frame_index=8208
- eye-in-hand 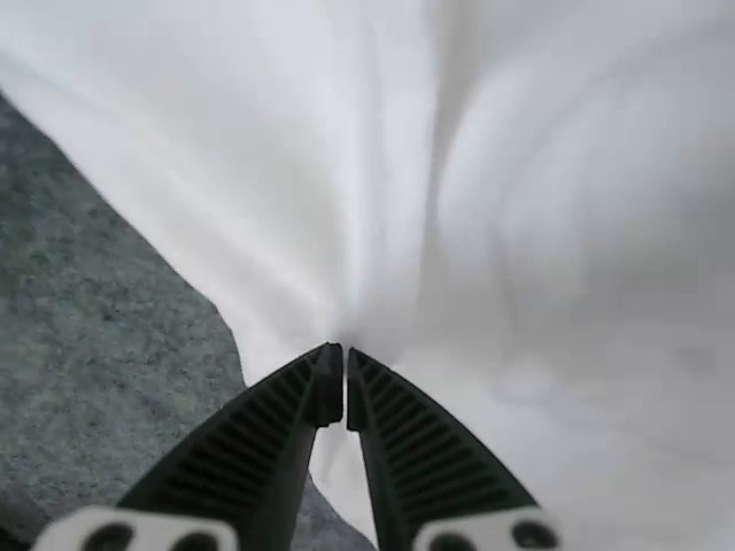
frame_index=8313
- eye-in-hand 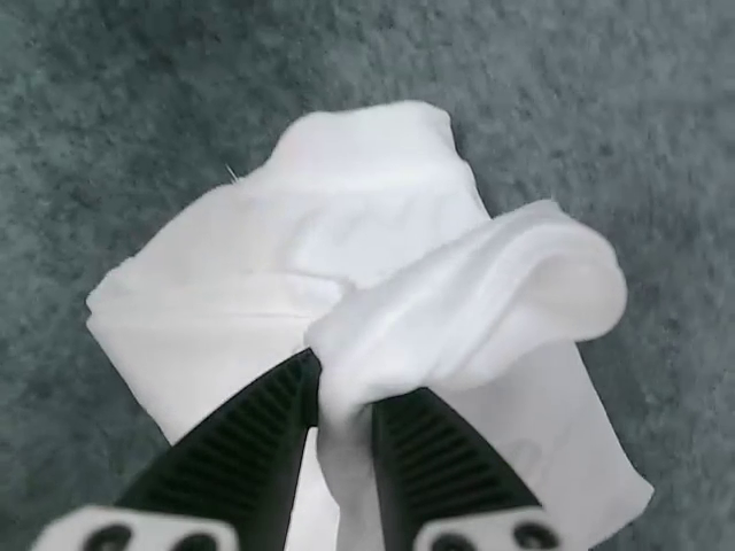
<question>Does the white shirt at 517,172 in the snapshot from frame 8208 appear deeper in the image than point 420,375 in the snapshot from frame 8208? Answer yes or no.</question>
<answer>No</answer>
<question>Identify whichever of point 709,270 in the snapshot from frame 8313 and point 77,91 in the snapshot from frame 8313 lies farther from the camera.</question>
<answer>Point 709,270 in the snapshot from frame 8313</answer>
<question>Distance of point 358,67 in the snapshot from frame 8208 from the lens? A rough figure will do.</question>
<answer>101 mm</answer>
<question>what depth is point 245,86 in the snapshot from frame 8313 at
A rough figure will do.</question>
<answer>173 mm</answer>
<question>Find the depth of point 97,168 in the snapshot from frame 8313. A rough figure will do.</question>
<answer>170 mm</answer>
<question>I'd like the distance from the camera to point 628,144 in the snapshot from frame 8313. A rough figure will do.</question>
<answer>189 mm</answer>
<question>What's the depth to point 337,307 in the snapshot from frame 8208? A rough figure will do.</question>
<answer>131 mm</answer>
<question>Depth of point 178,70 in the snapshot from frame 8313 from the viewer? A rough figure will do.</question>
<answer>170 mm</answer>
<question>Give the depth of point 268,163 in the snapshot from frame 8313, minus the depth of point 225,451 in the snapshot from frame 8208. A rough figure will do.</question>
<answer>76 mm</answer>
